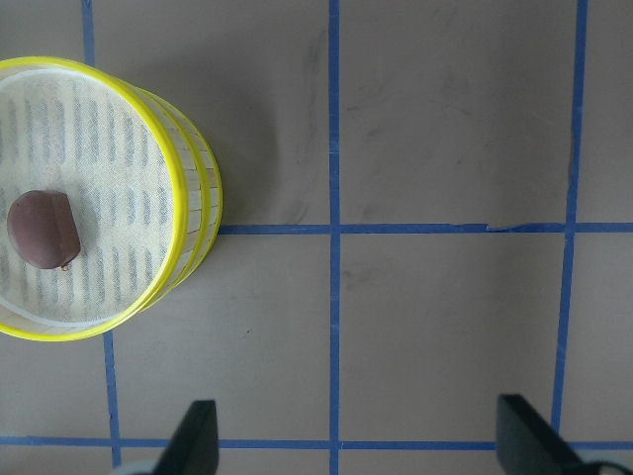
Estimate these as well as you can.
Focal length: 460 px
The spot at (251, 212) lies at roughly 468 mm from the camera.
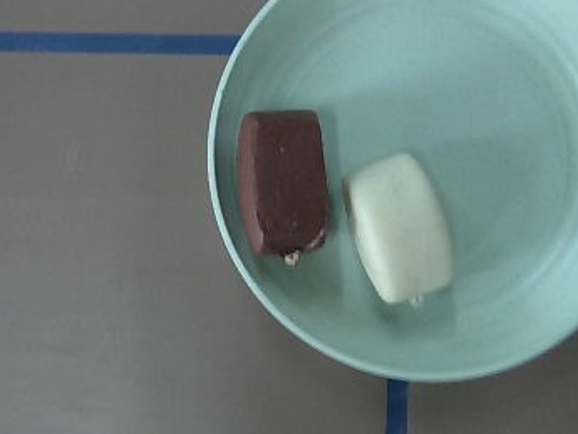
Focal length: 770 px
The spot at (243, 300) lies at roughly 371 mm from the camera.
